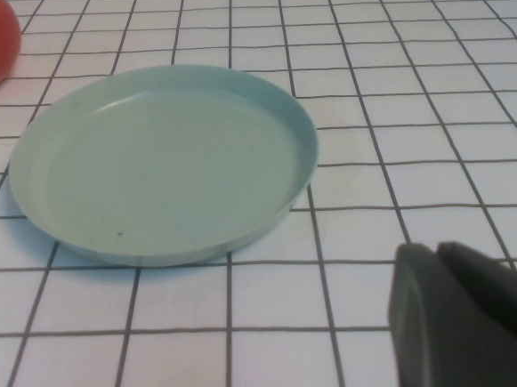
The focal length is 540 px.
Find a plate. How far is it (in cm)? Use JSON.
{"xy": [157, 166], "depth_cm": 35.1}
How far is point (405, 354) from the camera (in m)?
0.076
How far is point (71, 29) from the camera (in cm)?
54.1
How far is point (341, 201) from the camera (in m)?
0.325
